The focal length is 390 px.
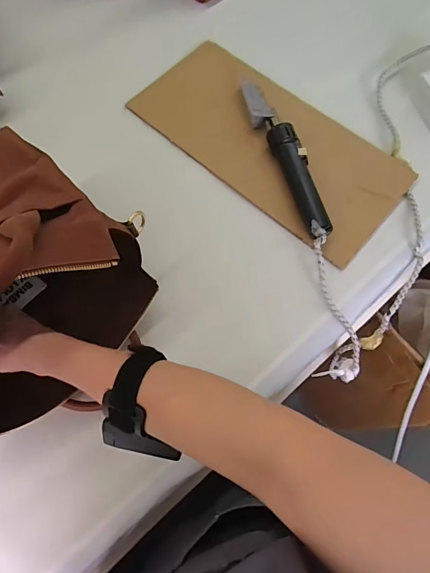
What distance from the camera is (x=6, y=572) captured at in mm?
371

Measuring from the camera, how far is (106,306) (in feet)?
1.390

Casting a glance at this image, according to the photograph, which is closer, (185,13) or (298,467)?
(298,467)

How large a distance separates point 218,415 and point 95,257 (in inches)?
6.75

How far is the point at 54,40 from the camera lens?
0.641m

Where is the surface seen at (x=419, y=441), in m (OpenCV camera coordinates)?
(0.788, 0.600, 1.506)

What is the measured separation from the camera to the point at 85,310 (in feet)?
1.376

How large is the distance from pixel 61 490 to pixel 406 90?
28.41 inches

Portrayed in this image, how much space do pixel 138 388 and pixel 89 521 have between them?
21.3cm

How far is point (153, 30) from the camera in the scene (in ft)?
2.024

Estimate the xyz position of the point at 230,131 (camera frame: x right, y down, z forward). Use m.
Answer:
(0.022, -0.225, 0.568)

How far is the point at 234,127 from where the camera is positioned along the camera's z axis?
0.570 metres

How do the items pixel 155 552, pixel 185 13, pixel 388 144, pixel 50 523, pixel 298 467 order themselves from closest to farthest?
pixel 298 467 → pixel 50 523 → pixel 155 552 → pixel 388 144 → pixel 185 13

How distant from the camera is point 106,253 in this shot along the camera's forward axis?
0.340 meters

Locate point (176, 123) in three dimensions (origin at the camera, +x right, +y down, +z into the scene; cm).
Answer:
(-5.6, -23.8, 56.9)

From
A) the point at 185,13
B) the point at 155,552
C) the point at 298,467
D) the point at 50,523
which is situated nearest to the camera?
the point at 298,467

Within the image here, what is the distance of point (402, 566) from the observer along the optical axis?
0.541 feet

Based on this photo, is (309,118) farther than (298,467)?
Yes

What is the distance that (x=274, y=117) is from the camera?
1.788ft

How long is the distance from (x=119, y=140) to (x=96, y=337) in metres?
0.292

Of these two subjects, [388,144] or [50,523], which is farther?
[388,144]

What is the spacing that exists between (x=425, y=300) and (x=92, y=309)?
66.1 cm

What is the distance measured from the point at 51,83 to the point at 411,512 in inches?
25.19
